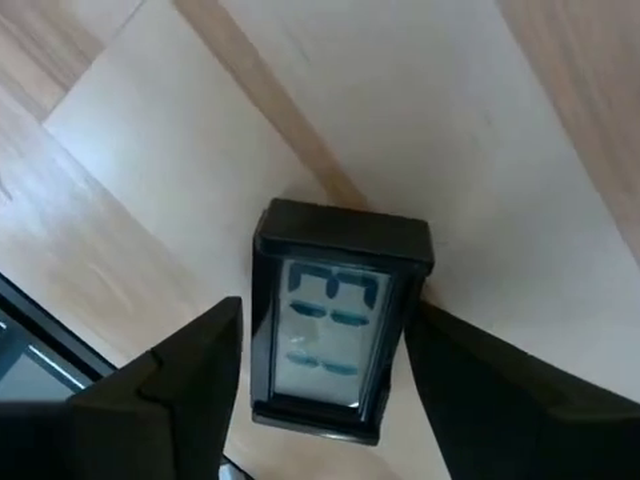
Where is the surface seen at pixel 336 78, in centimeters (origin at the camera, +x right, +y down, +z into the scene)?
(0.3, -3.3, 8.8)

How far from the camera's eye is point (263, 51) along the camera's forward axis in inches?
3.42

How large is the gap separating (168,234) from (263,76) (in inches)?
1.87

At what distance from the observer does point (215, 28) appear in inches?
3.36

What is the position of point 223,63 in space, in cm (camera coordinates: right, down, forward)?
(-2.0, -3.7, 8.9)

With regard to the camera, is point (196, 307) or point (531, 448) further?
point (196, 307)

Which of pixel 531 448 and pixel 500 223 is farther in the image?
pixel 500 223

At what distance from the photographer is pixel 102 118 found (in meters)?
0.096

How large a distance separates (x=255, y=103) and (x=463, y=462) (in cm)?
8.1

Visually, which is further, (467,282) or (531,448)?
(467,282)

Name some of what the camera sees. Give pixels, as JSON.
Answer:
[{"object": "clear window", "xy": [339, 320]}]

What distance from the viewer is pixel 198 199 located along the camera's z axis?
0.105m

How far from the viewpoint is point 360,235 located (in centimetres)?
9.2

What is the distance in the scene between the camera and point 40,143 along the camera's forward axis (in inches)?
3.97

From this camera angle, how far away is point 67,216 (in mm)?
111

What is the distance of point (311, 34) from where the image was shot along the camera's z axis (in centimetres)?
8.5

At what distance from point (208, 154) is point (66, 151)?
3.7 cm
